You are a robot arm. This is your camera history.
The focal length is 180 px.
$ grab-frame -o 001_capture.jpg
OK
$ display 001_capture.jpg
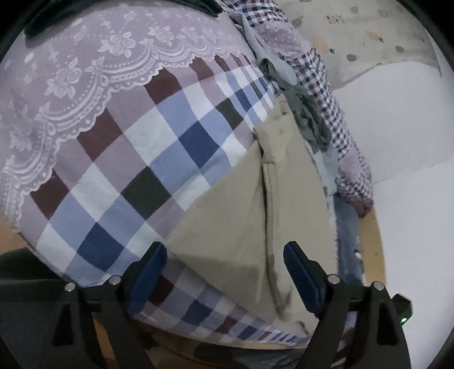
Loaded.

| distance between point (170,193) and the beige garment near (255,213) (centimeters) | 7.4 |
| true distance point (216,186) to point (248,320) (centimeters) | 16.2 |
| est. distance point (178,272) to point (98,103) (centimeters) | 12.2 |
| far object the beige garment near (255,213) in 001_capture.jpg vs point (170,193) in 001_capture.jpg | beige garment near (255,213) in 001_capture.jpg |
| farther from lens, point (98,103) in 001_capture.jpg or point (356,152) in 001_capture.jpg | point (356,152) in 001_capture.jpg |
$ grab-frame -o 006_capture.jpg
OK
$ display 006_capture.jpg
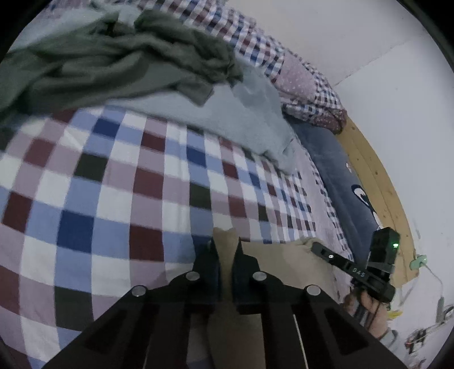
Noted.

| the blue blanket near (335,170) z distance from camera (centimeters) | 70.1 |
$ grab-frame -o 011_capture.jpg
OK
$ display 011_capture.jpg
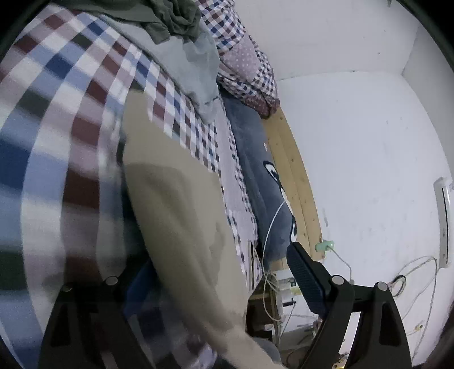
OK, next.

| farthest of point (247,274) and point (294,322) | point (294,322) |
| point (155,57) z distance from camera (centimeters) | 19.4 |
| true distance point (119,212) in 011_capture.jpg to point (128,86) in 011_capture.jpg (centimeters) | 14.2 |
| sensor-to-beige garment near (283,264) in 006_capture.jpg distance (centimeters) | 18.8 |
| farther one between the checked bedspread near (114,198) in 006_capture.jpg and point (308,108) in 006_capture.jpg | point (308,108) in 006_capture.jpg |
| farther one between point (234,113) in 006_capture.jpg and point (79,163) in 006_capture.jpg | point (234,113) in 006_capture.jpg |
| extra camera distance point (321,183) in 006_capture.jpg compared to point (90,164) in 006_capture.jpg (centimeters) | 57.4 |
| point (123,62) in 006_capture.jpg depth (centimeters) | 13.3 |
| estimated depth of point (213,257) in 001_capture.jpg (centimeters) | 12.2 |
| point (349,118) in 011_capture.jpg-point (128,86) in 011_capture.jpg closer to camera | point (128,86) in 011_capture.jpg |
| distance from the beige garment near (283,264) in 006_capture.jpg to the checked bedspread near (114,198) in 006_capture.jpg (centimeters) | 18.8 |
